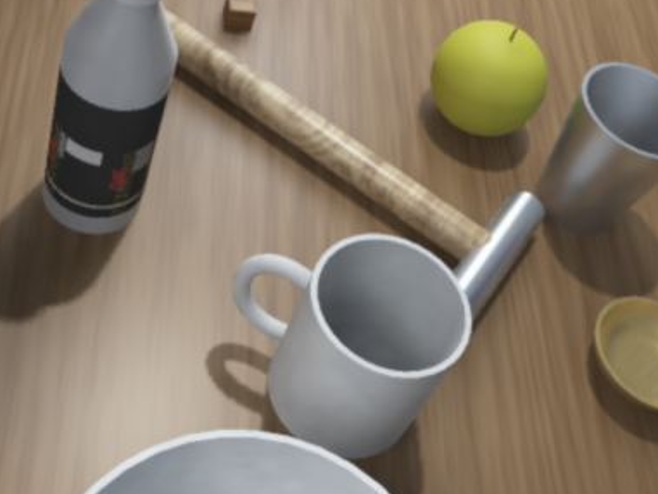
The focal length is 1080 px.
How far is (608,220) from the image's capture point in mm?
713

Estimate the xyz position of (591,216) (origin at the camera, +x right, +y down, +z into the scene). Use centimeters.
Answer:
(17.3, -2.0, 70.7)

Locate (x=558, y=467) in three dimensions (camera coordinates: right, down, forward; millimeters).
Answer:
(130, 124, 613)

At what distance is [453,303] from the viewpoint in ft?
1.83

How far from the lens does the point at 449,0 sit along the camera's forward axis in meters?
0.84

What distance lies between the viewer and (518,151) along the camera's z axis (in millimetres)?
760

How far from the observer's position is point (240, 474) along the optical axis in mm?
489

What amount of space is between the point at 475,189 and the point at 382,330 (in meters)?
0.15

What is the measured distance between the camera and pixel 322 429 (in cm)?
55.9

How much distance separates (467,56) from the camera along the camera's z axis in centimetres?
70.6

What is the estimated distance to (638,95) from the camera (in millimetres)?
708
